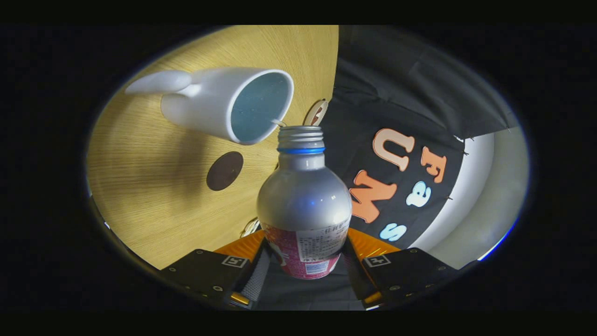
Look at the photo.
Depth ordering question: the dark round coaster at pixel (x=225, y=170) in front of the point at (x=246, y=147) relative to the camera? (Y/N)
Y

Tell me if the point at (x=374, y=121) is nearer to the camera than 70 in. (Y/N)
Y

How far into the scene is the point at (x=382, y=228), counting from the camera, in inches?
I'd say 32.4 in.

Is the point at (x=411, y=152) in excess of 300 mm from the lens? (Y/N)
Y

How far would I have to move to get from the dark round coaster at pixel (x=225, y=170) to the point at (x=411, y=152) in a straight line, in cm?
That's roughly 102.7 cm.

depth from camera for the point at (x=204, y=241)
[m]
Somewhere near 0.287 m.

